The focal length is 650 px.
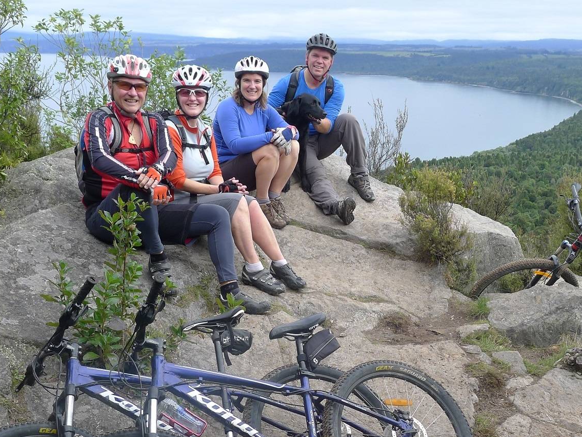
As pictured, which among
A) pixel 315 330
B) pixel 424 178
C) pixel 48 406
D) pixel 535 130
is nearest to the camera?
pixel 48 406

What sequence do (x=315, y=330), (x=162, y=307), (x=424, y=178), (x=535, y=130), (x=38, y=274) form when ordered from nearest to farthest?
(x=162, y=307) < (x=38, y=274) < (x=315, y=330) < (x=424, y=178) < (x=535, y=130)

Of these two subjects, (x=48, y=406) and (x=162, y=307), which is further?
(x=48, y=406)

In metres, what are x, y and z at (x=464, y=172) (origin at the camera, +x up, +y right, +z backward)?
(0.80, 3.02, -11.07)

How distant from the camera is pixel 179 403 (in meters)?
2.82

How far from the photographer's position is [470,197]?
385 inches

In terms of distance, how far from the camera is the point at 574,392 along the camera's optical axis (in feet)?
14.1

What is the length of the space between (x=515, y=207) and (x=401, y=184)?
25.8 feet

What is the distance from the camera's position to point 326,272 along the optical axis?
5.73m

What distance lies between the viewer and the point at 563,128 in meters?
44.6

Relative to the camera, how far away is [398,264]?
6188 millimetres

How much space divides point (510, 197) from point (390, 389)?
1014 cm

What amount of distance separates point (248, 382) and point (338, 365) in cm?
156

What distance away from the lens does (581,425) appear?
3.99 m

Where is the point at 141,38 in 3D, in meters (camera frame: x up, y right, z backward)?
(2.22, -1.83, -8.23)

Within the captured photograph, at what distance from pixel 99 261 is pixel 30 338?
91cm

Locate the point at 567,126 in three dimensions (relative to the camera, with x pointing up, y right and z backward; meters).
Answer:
(6.74, 20.24, -45.88)

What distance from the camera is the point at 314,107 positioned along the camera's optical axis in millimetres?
5959

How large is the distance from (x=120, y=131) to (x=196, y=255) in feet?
3.76

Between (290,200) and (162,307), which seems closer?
(162,307)

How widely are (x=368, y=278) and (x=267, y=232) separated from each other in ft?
4.55

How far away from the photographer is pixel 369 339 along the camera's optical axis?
481 centimetres

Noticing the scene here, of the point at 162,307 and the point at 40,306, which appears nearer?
the point at 162,307
